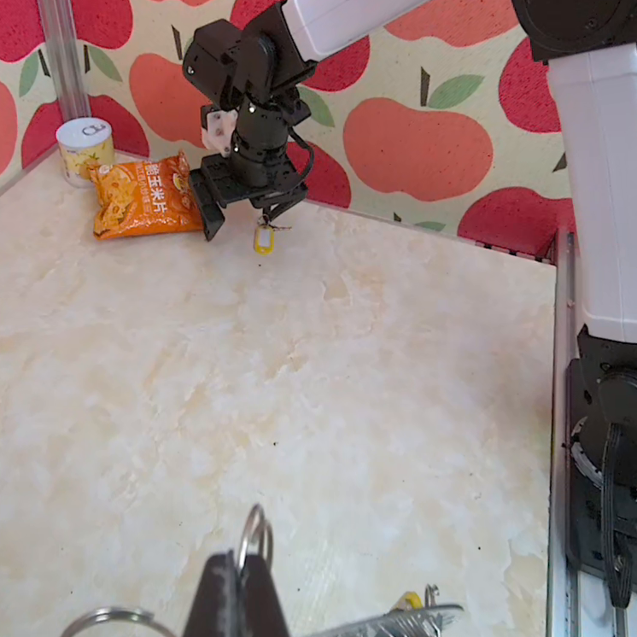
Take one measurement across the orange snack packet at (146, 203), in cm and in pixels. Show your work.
Physical size ~ 9.8 cm
Opposite edges: (142, 161), (149, 234)
Size in pixels = sqrt((149 - 142)**2 + (234 - 161)**2) = 73 px
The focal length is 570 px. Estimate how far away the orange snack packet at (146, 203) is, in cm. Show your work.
Depth = focal length * physical size / size in pixels = 570 * 9.8 / 73 = 76.5 cm
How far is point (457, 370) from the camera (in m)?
0.57
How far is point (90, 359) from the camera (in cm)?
58.4
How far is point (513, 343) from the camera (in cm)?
59.1
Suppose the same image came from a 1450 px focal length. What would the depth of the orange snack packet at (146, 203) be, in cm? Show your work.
Depth = focal length * physical size / size in pixels = 1450 * 9.8 / 73 = 194.7 cm
